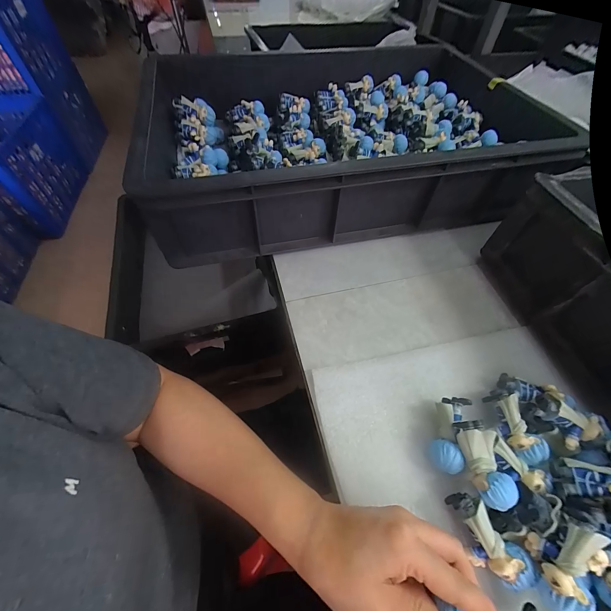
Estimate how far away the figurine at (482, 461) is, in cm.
22.4
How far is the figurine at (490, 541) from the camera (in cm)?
21.0
